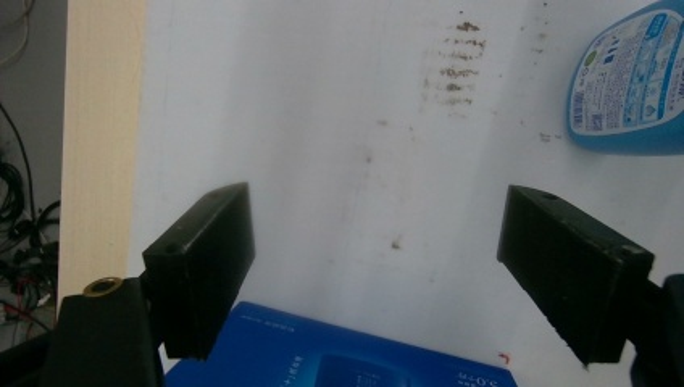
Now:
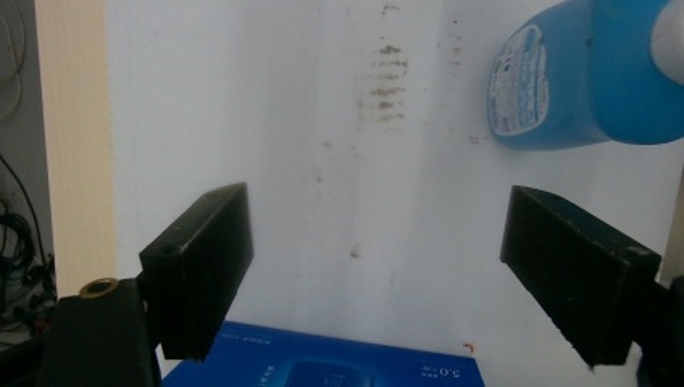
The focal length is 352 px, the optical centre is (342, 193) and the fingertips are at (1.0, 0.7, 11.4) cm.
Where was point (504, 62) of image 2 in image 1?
[603, 52]
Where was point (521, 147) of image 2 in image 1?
[604, 150]
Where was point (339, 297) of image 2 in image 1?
[373, 289]
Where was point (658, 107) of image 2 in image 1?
out of view
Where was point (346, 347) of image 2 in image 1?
[376, 344]
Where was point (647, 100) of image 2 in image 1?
out of view
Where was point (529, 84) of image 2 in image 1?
[654, 76]
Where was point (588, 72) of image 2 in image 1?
out of view
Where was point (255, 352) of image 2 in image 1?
[279, 339]
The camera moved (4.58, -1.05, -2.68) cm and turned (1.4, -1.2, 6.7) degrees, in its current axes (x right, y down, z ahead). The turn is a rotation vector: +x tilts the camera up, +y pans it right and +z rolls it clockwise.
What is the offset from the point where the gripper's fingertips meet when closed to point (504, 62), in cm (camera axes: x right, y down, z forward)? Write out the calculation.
Match in image 1: (603, 52)
Lens distortion: small
Without the rotation = (603, 52) rotated by (-1.4, 1.2, -6.7) degrees = (594, 30)
Parallax in x = 594 - 504 = 90 px
Pixels from centre = 594 - 342 = 252 px
Depth = (focal length * move right - pixels from centre * move ahead) / parallax = (352 * 4.58 - 252 * (-2.68)) / 90 = (1612.16 - (-675.36)) / 90 = 2287.52 / 90 = 25.4 cm
Right of the camera ≈ 11.7 cm
Down from the camera ≈ -9.6 cm
From the fingertips = (right, down, depth) - fingertips = (11.7, -9.6, 25.4) - (1.0, 0.7, 11.4) = (10.7, -10.3, 14.0) cm
Is that point where the fingertips would close? no
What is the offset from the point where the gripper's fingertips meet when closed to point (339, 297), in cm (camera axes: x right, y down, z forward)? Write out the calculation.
Match in image 1: (373, 289)
Lens distortion: small
Without the rotation = (373, 289) rotated by (-1.4, 1.2, -6.7) degrees = (392, 294)
Parallax in x = 392 - 339 = 53 px
Pixels from centre = 392 - 342 = 50 px
Depth = (focal length * move right - pixels from centre * move ahead) / parallax = (352 * 4.58 - 50 * (-2.68)) / 53 = (1612.16 - (-134)) / 53 = 1746.16 / 53 = 32.9 cm
Right of the camera = (x - centre x) * depth / focal length = (339 - 342) * 32.9 / 352 = -0.3 cm
Down from the camera = (y - centre y) * depth / focal length = (297 - 193) * 32.9 / 352 = 9.7 cm
From the fingertips = (right, down, depth) - fingertips = (-0.3, 9.7, 32.9) - (1.0, 0.7, 11.4) = (-1.3, 9.0, 21.5) cm
Is that point where the fingertips would close? no
